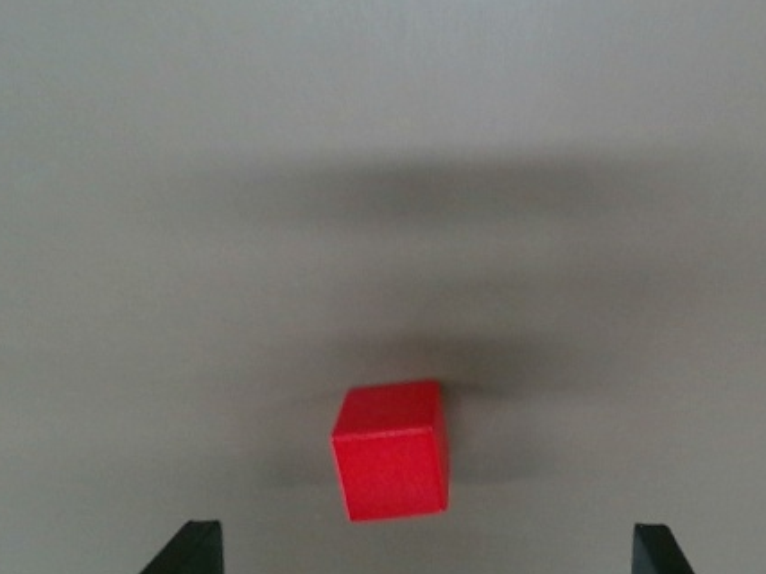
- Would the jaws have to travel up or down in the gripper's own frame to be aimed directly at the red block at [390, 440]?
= down
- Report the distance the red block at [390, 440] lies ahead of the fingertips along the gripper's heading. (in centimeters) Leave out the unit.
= 15.3
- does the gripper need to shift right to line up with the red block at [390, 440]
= No
